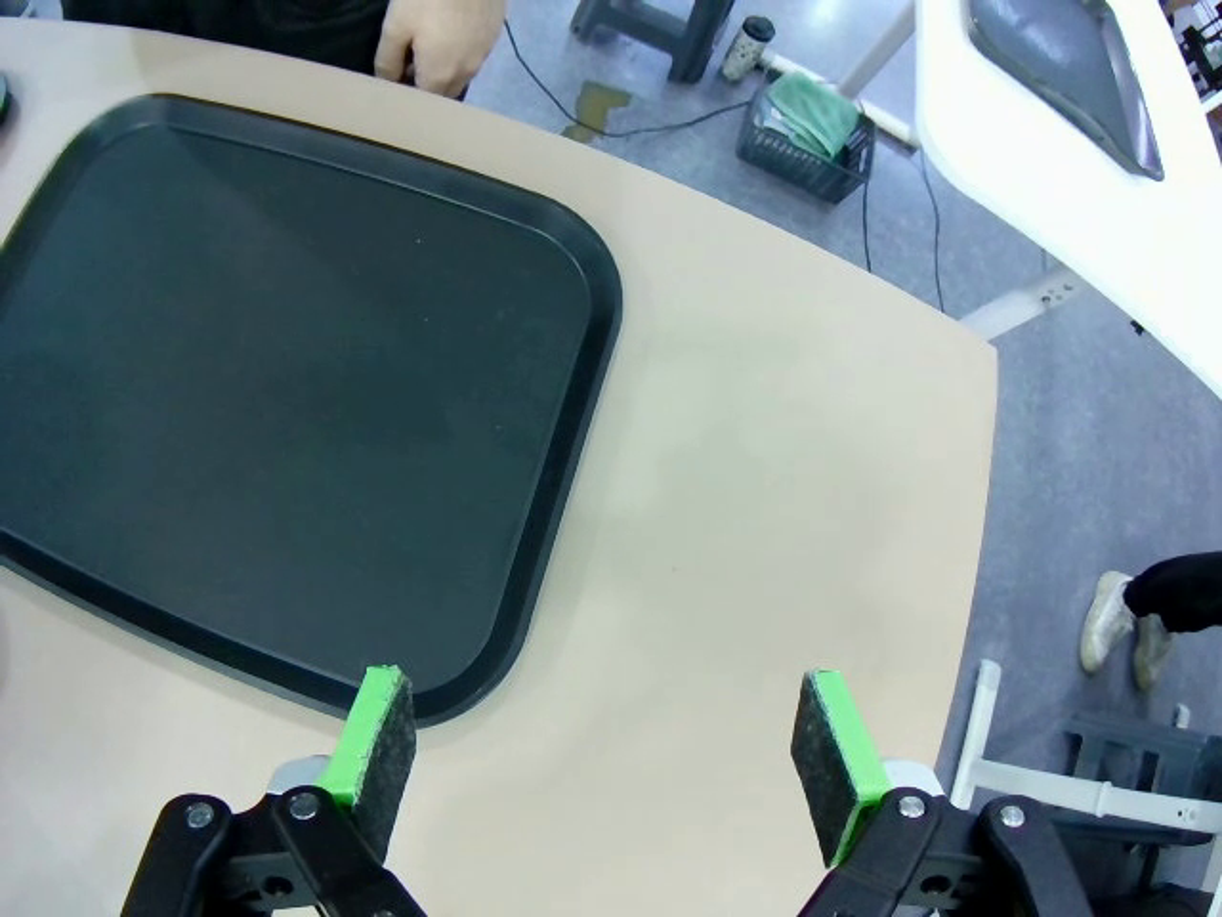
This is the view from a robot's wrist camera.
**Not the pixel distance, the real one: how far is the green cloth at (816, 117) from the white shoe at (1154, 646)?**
163.3 centimeters

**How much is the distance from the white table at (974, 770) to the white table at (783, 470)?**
126.2 centimeters

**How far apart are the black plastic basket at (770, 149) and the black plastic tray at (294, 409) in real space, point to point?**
139.3 centimeters

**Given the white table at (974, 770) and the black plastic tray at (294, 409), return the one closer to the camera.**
The black plastic tray

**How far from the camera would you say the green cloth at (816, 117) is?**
138.8 centimeters

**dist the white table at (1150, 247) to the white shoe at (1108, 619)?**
127.9 centimeters

